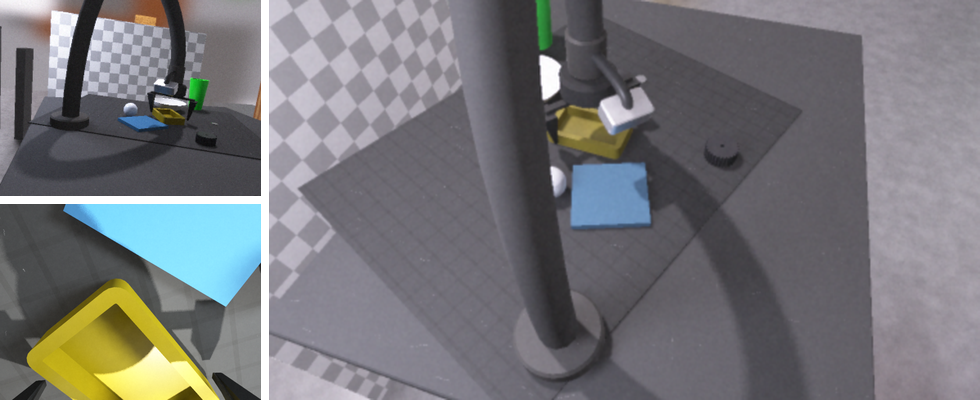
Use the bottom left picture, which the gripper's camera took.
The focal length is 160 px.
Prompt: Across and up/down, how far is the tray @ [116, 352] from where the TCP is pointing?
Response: Translate 0.3 in to the left and 0.6 in up.

